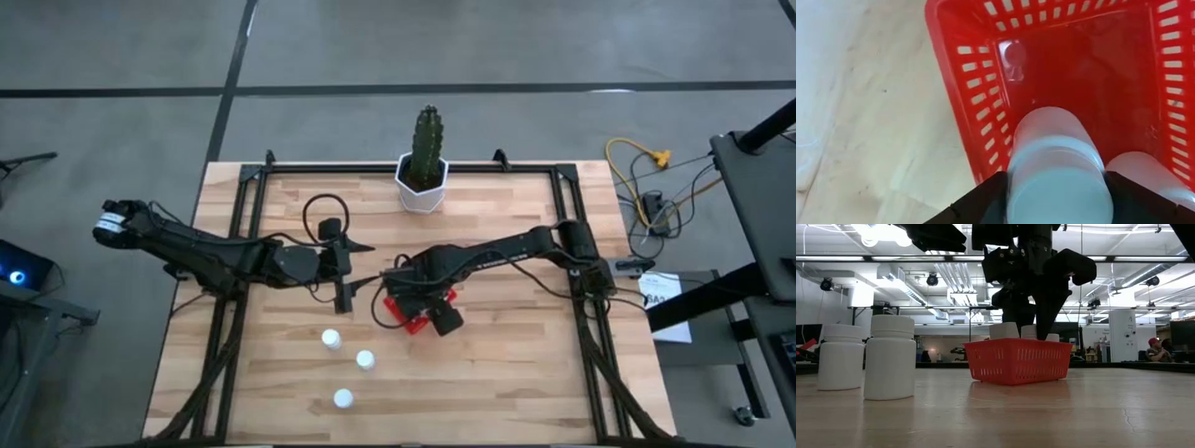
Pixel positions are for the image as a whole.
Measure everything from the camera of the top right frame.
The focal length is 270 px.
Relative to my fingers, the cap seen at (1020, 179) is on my left.
